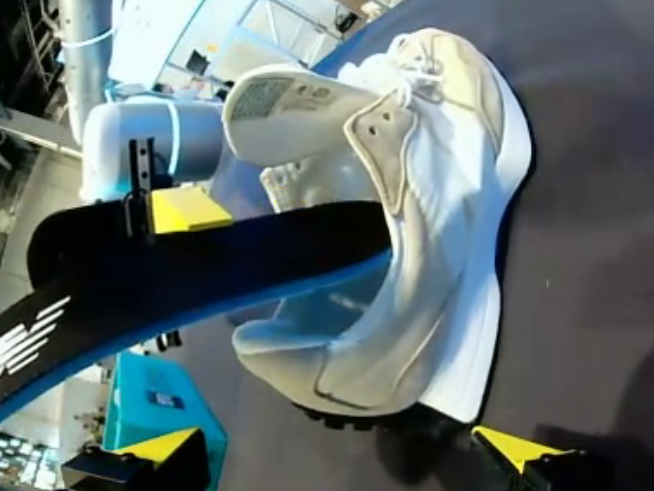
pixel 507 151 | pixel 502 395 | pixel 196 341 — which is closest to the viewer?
pixel 502 395

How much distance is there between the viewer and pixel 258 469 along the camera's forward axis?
1.040 feet

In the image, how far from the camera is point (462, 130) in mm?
177

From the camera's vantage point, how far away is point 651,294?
114 millimetres

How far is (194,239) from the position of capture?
12.7 centimetres

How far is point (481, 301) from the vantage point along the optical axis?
17.1 cm

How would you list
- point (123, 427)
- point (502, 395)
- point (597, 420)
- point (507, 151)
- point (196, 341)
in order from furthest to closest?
point (196, 341) → point (123, 427) → point (507, 151) → point (502, 395) → point (597, 420)

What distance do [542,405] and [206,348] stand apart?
0.538 meters

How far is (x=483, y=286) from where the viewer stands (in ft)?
0.569

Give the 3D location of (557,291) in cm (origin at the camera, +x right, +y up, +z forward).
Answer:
(11.6, -2.0, 15.6)

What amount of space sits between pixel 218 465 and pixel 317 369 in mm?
345

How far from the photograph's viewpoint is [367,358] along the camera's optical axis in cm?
14.9

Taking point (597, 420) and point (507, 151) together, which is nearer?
point (597, 420)

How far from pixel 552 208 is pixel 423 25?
1.039 ft

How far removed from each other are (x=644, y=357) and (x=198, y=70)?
4170mm

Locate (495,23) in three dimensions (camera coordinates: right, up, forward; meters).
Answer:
(0.150, 0.211, 0.266)

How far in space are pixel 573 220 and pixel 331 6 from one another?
3901 millimetres

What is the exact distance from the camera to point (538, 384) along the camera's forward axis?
5.73 inches

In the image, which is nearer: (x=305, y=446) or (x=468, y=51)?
(x=468, y=51)

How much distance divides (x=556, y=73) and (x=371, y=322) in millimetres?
214

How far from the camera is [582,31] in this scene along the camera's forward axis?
0.184 meters

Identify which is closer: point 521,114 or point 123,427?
point 521,114

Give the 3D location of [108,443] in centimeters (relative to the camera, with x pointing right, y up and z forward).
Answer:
(-47.5, -40.0, 59.2)
